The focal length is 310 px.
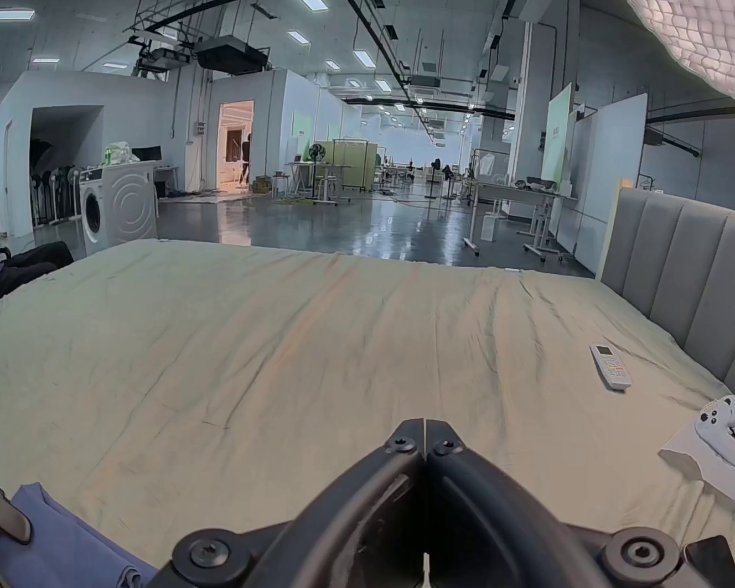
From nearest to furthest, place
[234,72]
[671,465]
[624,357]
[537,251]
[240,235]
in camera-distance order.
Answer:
[671,465]
[624,357]
[537,251]
[240,235]
[234,72]

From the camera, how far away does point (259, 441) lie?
339 mm

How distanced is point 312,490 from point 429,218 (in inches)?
189.45

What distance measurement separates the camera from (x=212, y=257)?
38.90 inches

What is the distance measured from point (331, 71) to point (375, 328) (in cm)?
828.0

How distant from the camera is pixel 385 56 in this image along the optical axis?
595.8 cm

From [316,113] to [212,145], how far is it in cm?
268.2

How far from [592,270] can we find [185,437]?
3293 mm

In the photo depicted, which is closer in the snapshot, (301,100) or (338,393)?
(338,393)

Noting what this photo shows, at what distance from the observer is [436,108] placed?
6210mm

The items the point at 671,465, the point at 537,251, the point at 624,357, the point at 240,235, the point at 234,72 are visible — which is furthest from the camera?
the point at 234,72

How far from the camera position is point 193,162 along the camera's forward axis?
6.494 metres

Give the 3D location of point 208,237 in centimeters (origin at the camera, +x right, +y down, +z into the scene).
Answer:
(-191.9, -65.5, 346.4)

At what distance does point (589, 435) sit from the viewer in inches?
12.63

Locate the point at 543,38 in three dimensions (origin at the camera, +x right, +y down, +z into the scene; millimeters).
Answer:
(3009, -4856, 3913)

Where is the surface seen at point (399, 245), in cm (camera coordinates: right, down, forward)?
(33.4, -50.6, 326.6)

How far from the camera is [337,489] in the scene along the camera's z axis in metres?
0.069

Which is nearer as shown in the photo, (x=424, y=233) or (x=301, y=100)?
(x=424, y=233)

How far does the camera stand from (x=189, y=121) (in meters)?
5.966

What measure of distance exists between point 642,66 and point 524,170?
4.390m

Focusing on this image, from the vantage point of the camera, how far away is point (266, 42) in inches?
222.70

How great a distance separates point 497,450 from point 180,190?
8077 mm

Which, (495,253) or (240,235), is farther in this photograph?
(240,235)
